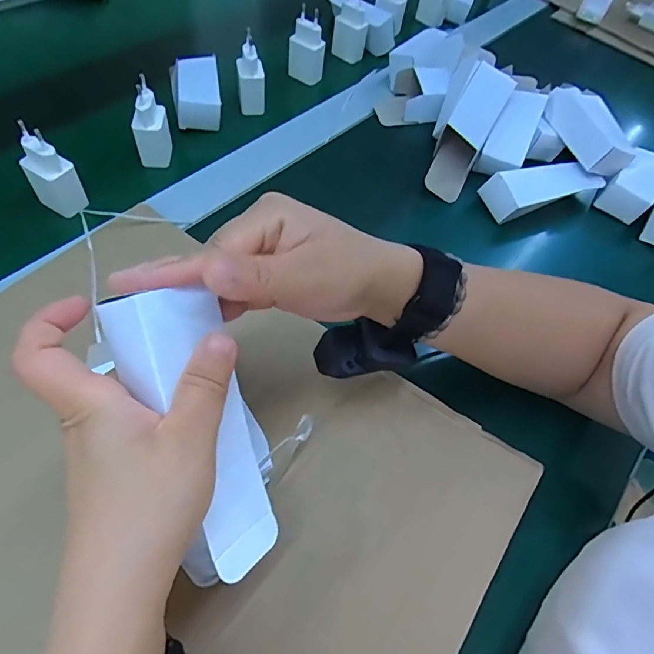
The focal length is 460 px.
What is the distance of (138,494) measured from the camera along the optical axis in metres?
0.165

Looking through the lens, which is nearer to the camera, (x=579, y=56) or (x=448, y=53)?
(x=448, y=53)

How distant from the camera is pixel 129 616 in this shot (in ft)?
0.505

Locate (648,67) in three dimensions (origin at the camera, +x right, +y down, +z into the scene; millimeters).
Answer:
(486, -392, 695)

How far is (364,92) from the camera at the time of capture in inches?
21.86

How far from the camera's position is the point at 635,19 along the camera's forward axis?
754 millimetres

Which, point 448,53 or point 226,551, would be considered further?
point 448,53

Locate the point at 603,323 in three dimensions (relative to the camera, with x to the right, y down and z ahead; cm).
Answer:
(18.3, -0.2, 30.4)

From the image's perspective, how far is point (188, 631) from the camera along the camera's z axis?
25.9 cm

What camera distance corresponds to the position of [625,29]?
74.3 centimetres

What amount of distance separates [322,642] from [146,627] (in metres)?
0.162

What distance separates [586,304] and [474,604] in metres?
0.209

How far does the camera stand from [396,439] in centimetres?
33.2

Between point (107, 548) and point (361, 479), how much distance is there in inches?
7.86

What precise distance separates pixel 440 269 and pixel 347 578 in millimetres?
210

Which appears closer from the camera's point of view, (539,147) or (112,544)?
(112,544)

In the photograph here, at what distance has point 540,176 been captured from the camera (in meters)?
0.454

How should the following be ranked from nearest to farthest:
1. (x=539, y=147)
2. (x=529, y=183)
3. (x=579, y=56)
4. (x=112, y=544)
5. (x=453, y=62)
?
(x=112, y=544), (x=529, y=183), (x=539, y=147), (x=453, y=62), (x=579, y=56)

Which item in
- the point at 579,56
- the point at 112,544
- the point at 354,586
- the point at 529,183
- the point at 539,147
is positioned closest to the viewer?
the point at 112,544

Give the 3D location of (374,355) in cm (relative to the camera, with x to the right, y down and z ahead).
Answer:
(3.0, 1.8, 28.7)

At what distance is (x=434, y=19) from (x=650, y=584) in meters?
0.779

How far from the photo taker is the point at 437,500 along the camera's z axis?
1.053 feet

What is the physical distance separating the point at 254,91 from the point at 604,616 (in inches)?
21.22
